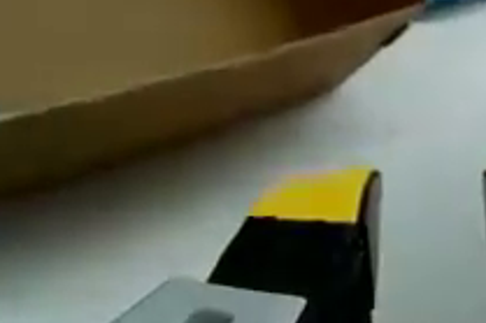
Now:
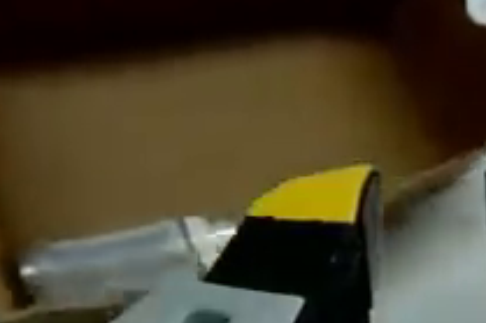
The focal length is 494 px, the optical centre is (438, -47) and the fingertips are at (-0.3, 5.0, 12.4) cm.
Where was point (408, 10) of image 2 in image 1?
out of view
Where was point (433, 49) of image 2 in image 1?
out of view
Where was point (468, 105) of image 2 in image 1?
[335, 4]
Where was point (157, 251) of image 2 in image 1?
out of view
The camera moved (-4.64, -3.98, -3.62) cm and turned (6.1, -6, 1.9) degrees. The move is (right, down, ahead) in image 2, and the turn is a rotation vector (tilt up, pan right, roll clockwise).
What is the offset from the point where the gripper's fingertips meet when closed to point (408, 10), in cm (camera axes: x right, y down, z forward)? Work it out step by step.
Same point in image 1: out of view, so can't triangulate
Depth by eye ~ 34.0 cm
Right of the camera = (x - centre x) * depth / focal length = (408 - 438) * 34.0 / 494 = -2.1 cm
Down from the camera = (y - centre y) * depth / focal length = (10 - (-47)) * 34.0 / 494 = 3.9 cm
From the fingertips = (right, down, depth) - fingertips = (-2.1, 3.9, 34.0) - (-0.3, 5.0, 12.4) = (-1.8, -1.1, 21.6) cm
If I closed now, would that point be between the fingertips? no
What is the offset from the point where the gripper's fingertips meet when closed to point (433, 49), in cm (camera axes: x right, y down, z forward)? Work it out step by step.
Same point in image 1: out of view, so can't triangulate
Depth by eye ~ 32.8 cm
Right of the camera = (x - centre x) * depth / focal length = (433 - 438) * 32.8 / 494 = -0.3 cm
Down from the camera = (y - centre y) * depth / focal length = (49 - (-47)) * 32.8 / 494 = 6.4 cm
From the fingertips = (right, down, depth) - fingertips = (-0.3, 6.4, 32.8) - (-0.3, 5.0, 12.4) = (0.0, 1.4, 20.4) cm
If I closed now, would that point be between the fingertips? no
